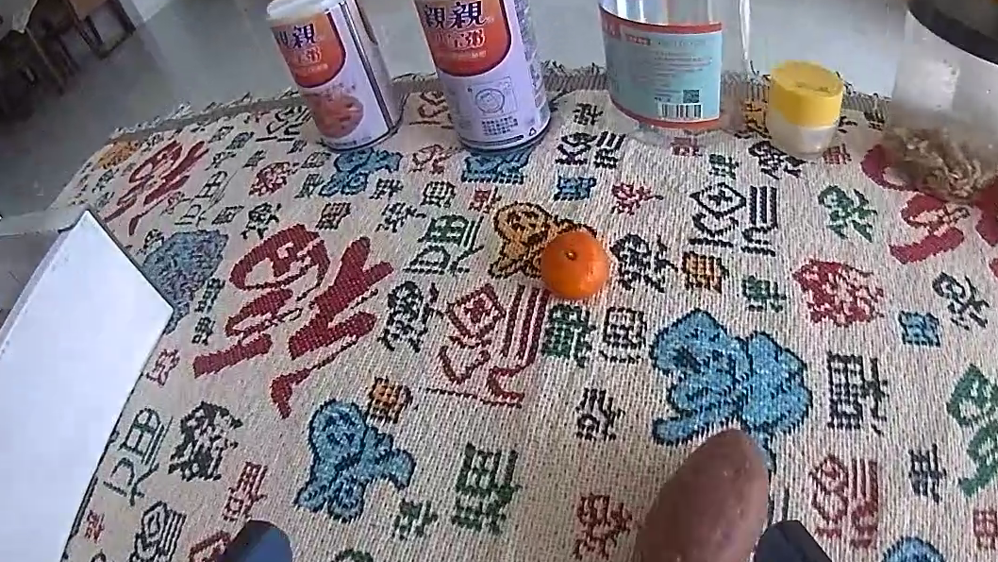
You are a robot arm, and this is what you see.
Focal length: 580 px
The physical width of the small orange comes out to 1.3 in.
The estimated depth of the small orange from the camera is 10.4 in.
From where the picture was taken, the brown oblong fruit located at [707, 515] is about 7.0 in away.
